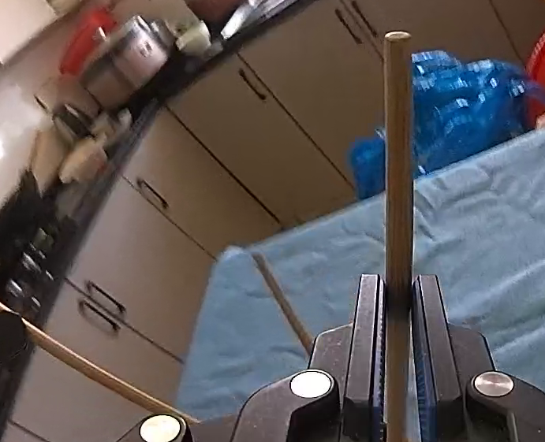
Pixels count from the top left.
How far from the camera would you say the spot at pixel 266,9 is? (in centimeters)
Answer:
about 138.8 cm
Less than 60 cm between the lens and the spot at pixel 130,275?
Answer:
no
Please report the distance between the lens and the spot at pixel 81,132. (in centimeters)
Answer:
about 177.7 cm
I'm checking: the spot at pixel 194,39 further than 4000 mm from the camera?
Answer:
no
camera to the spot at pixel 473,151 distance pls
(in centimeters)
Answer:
about 62.8 cm
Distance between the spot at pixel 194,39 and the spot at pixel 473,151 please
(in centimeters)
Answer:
about 125.7 cm
